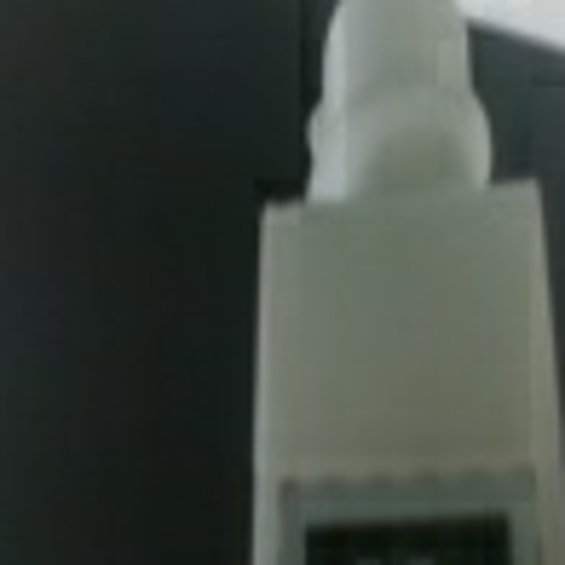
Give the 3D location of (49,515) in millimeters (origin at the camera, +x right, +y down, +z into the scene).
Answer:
(-80, 45, 324)

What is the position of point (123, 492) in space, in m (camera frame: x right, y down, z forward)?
(-0.054, 0.040, 0.315)

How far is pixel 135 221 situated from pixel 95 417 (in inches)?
1.95

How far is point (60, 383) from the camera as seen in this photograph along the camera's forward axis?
0.301 metres

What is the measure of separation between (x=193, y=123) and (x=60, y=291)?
0.058 m

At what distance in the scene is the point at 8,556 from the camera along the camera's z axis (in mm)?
334

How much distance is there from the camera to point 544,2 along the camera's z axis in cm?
20.2

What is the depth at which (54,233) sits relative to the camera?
27.9 cm

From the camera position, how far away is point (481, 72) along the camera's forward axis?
239mm

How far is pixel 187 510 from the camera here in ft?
1.031

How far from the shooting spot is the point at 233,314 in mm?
281

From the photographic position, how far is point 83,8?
0.251 meters

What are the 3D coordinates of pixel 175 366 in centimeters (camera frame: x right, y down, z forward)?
(-3.4, 1.5, 29.2)

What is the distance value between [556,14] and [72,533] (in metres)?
0.201

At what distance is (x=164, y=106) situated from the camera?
0.258m

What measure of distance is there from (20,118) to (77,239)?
26mm
